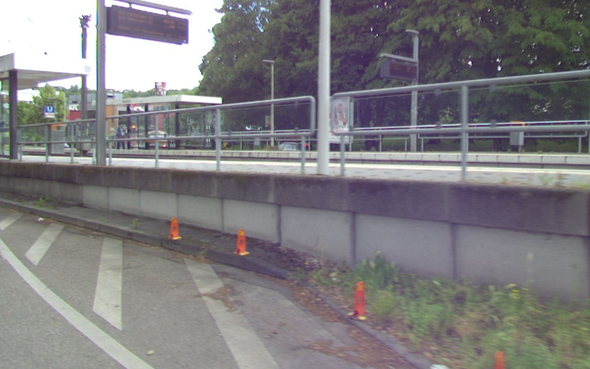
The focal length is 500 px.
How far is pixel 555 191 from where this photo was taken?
3.68 m

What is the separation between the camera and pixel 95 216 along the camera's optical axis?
9.58 metres

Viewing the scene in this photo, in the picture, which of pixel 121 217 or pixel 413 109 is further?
pixel 413 109

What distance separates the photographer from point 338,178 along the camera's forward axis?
534cm

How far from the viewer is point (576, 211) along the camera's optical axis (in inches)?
141

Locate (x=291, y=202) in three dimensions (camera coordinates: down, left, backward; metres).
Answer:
(0.20, 0.02, -5.87)

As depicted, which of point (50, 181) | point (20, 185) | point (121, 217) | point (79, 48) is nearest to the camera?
point (121, 217)

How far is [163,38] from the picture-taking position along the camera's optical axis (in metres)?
10.6

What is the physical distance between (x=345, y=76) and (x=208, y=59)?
1919cm

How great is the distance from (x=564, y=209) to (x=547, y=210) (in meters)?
0.12

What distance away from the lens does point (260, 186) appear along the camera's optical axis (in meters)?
6.28

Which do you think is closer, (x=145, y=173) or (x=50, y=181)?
(x=145, y=173)

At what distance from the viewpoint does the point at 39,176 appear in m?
12.0

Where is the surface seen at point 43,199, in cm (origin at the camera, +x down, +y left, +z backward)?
(30, 563, -1212)

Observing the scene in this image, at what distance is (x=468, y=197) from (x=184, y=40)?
27.5ft

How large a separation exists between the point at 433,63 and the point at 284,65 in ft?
36.6

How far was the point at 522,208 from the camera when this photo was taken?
3900 millimetres

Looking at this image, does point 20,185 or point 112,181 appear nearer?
point 112,181

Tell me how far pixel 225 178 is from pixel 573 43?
19.6 meters

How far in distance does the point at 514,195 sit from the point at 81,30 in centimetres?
2474

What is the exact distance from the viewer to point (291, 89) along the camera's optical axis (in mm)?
34937

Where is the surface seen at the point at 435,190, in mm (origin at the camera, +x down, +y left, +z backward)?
(53, -1288, -4480)

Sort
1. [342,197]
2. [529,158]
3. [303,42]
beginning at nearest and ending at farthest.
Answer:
1. [342,197]
2. [529,158]
3. [303,42]
